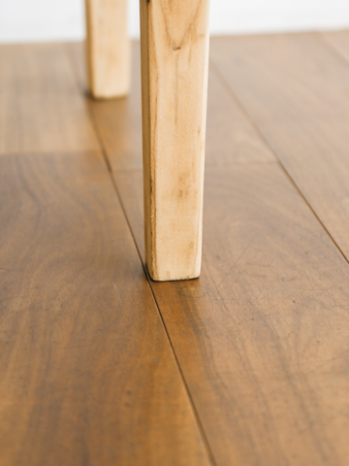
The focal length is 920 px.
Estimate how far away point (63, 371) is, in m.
0.60
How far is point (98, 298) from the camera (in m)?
0.66
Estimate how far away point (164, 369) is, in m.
0.61
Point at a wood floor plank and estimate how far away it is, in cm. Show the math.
Position in the image: (128, 121)
Opposite edges: (89, 102), (271, 152)
Span in pixels = √((271 − 89)² + (152 − 102)²) = 189 px
Physical span ≈ 17.5 cm
Depth = focal length × physical span ÷ span in pixels = 920 × 17.5 ÷ 189 = 85.2 cm
